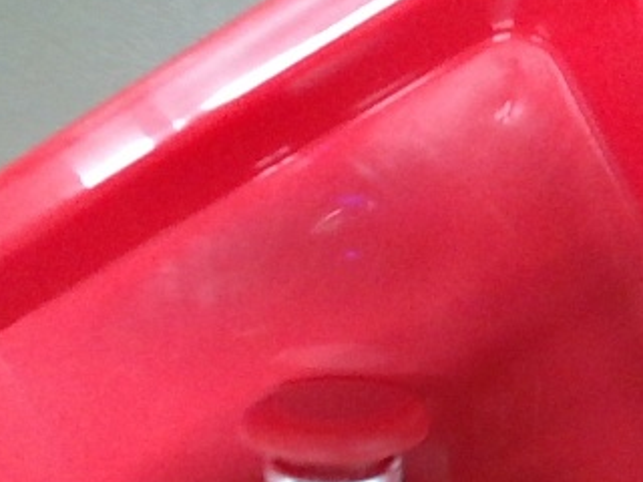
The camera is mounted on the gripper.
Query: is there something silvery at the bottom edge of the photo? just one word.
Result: yes
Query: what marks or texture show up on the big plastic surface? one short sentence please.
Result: it's smooth and glossy with whitish glare and a couple of small purple spots.
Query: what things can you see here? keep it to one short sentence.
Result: a shiny red plastic tray or bin, a rounded red thing with a silvery part under it, and a plain grey-green surface behind.
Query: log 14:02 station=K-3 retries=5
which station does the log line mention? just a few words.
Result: station K-3
Query: How far is it from the red tray located at <290, 69> over to point <619, 17> in cm? Leave out the unit.
Result: 6.2
Query: Looking at this photo, what's the depth of the red tray located at <290, 69> in cm? Leave out the unit.
Result: 14.4
